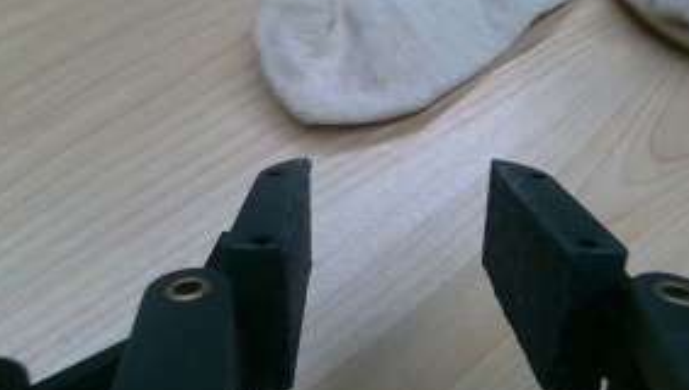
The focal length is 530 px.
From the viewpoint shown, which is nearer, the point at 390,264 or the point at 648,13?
the point at 390,264

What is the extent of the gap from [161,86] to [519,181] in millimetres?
136

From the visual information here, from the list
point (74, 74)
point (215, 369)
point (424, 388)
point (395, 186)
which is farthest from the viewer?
point (74, 74)

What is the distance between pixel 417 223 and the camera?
0.155 metres

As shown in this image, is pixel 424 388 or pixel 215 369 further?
pixel 424 388

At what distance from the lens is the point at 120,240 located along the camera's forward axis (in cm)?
15.3

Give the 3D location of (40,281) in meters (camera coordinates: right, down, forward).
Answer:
(-0.084, 0.024, 0.147)

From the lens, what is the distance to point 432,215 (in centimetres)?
15.6

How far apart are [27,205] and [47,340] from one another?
4.4cm

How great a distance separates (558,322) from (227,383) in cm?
4.7

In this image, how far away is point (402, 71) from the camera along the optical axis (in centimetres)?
17.8

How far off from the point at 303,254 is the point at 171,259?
0.070 metres

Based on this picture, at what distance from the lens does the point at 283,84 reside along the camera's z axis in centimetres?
16.9

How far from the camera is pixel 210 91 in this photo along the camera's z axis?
0.597 feet

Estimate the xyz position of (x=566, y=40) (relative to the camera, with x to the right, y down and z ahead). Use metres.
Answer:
(0.082, -0.057, 0.193)

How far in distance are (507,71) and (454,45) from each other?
21 mm

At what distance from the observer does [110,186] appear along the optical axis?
0.162 meters

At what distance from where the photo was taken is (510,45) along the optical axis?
189 millimetres

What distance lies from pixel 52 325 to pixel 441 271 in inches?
4.12

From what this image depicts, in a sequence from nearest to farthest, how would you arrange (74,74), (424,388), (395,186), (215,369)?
(215,369), (424,388), (395,186), (74,74)

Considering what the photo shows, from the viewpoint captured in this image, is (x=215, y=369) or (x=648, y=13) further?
(x=648, y=13)

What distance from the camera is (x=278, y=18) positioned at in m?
0.183

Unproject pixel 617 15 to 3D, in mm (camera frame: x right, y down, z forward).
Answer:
(105, -69, 199)
